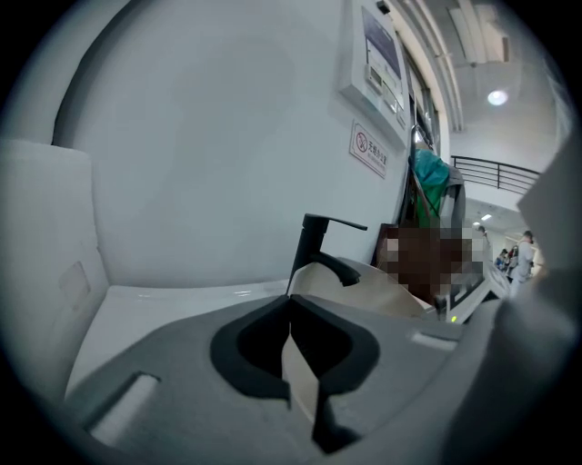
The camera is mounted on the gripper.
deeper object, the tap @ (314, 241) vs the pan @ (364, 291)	pan
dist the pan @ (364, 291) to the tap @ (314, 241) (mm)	175
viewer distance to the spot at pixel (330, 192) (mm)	354
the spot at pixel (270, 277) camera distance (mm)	328
